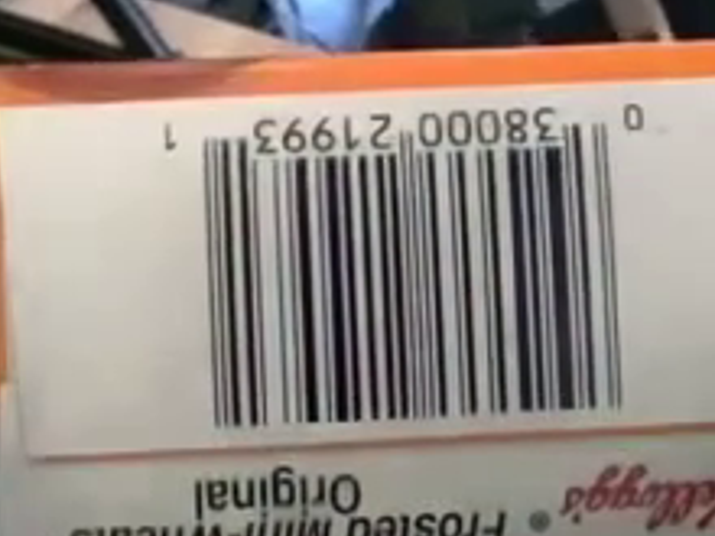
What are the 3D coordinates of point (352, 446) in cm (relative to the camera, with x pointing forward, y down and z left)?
(8.3, 1.4, 0.1)

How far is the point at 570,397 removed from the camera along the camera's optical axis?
84 millimetres

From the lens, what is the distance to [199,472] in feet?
0.271

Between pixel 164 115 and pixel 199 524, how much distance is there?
0.032m

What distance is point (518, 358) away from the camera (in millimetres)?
83

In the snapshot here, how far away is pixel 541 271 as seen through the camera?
0.269 feet

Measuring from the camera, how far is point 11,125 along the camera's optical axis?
78 mm

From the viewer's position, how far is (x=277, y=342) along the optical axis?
3.21 inches

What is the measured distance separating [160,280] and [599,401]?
0.035m

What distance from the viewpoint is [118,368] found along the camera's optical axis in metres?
0.081

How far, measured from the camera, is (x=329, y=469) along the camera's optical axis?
8.3cm

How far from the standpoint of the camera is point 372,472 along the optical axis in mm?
83

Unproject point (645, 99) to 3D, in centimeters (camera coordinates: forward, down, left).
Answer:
(8.1, -1.3, -2.2)

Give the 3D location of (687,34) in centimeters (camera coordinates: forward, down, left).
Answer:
(23.0, -5.1, -7.1)
